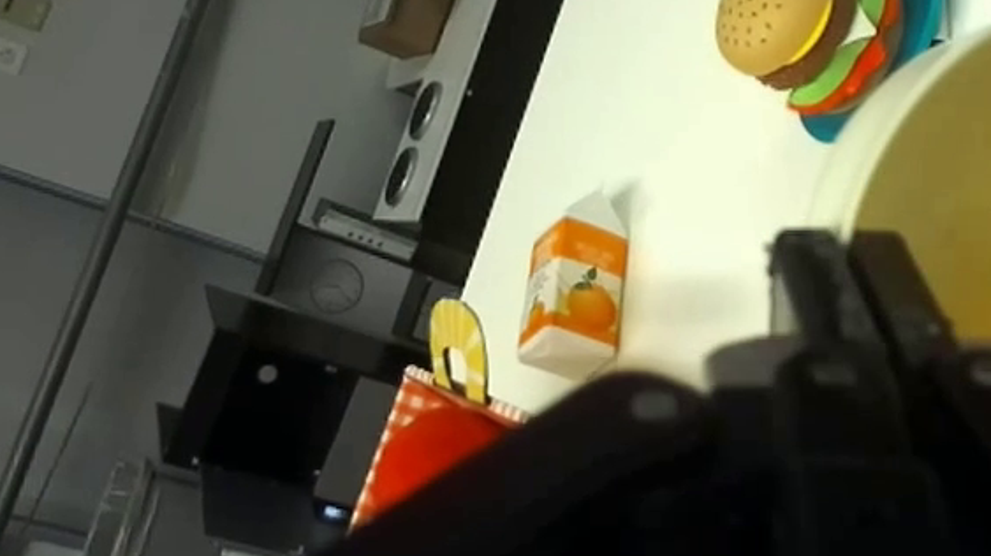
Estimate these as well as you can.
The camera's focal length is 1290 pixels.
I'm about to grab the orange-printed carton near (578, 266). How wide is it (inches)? ~2.0 inches
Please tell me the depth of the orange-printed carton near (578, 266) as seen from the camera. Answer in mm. ~688 millimetres
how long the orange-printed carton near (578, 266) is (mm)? ~101 millimetres
